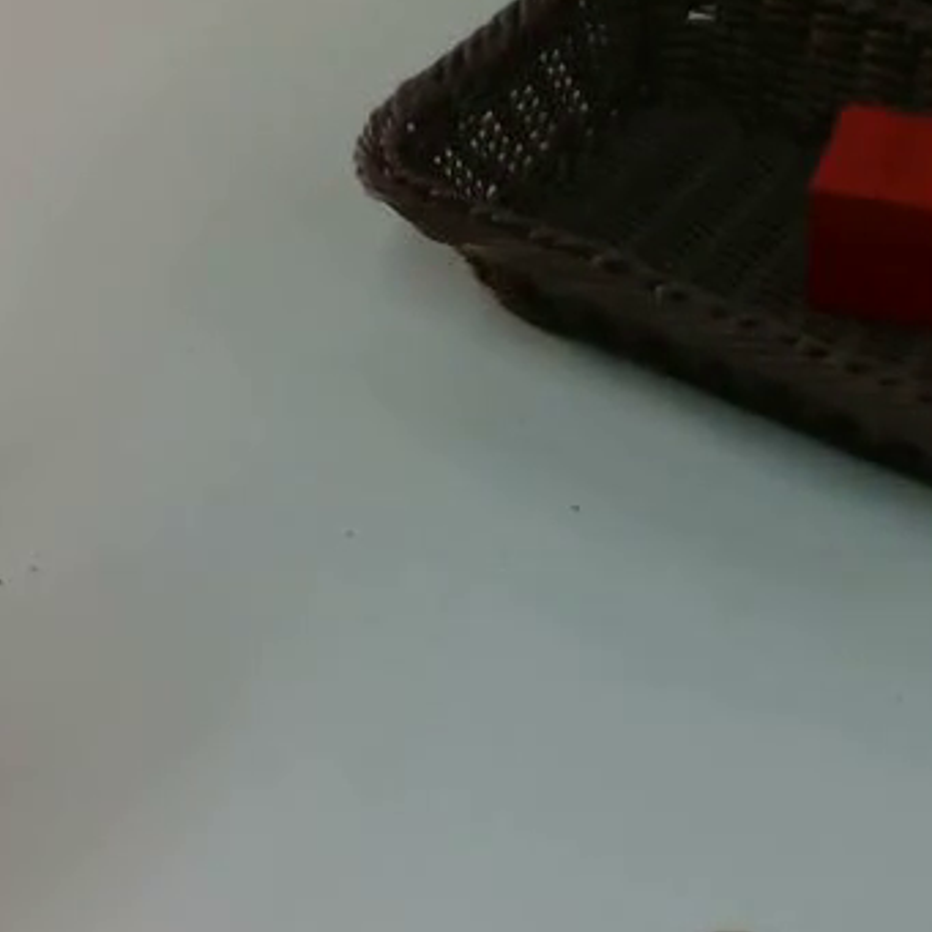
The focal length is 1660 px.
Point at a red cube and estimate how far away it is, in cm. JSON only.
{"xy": [892, 214], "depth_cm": 53.4}
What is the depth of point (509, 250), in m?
0.525
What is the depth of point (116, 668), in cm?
49.7
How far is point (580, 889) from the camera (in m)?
0.443
